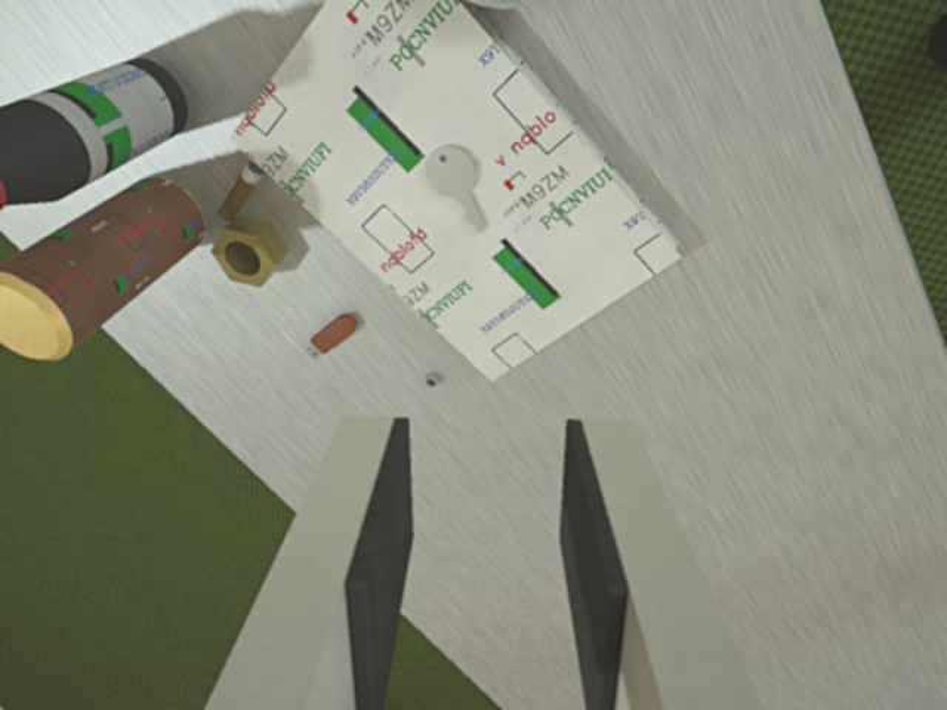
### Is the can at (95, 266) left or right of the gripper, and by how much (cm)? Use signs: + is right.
-20.9

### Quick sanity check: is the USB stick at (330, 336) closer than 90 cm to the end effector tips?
Yes.

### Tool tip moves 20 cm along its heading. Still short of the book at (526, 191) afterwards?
Yes.

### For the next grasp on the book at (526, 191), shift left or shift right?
right

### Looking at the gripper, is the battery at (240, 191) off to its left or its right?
left

